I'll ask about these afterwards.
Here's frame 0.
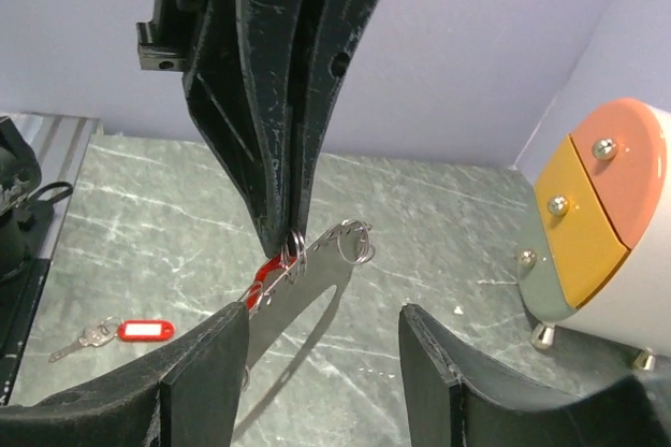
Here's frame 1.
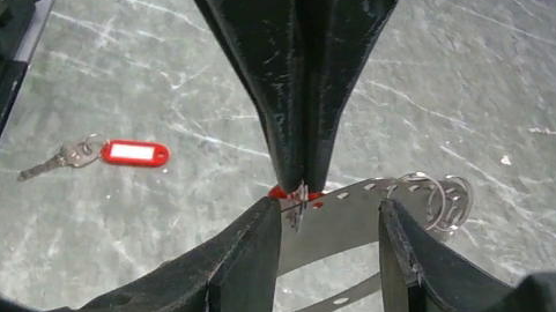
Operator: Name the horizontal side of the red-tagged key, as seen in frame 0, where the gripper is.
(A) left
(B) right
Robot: (B)
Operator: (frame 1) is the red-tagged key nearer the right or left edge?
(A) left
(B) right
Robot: (A)
